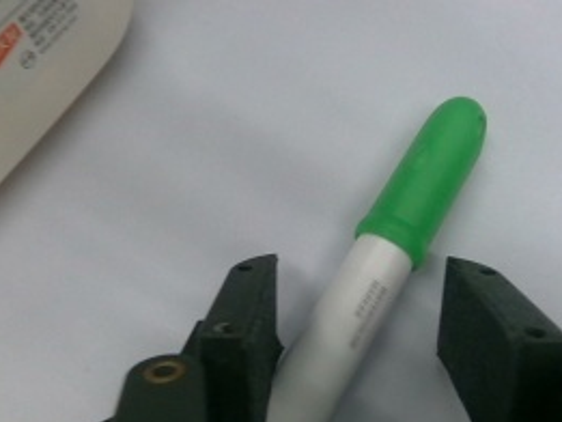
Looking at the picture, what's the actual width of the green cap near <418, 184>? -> 0.016 m
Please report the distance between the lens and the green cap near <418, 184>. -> 0.112 m
